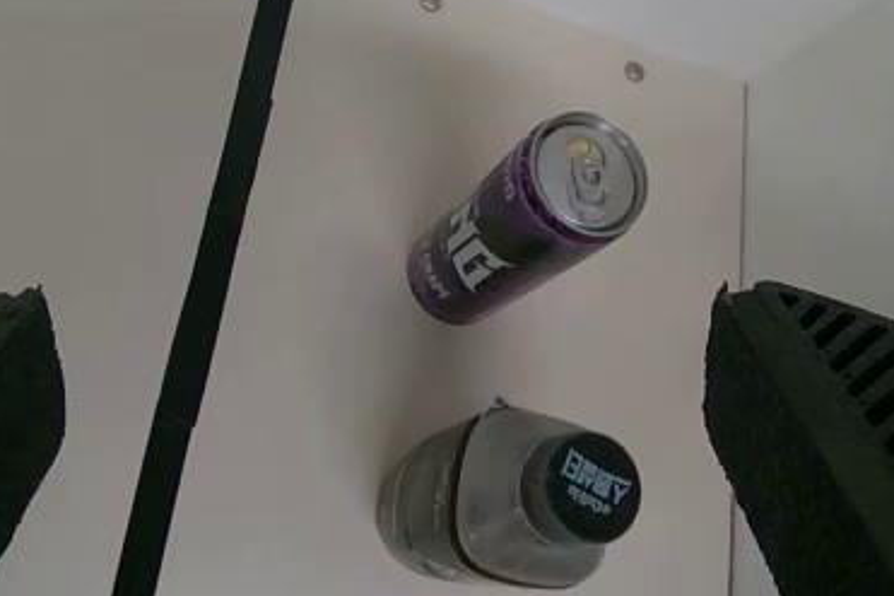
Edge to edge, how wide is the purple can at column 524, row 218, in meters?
Just about 0.053 meters.
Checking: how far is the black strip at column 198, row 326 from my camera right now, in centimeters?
Roughly 46.1 centimeters from the viewpoint.
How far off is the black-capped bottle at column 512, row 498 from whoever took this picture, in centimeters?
Approximately 34.3 centimeters.
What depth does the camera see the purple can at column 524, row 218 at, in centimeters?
38.5 centimeters.
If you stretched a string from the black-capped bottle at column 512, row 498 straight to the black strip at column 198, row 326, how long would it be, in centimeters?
It comes to 19.5 centimeters.
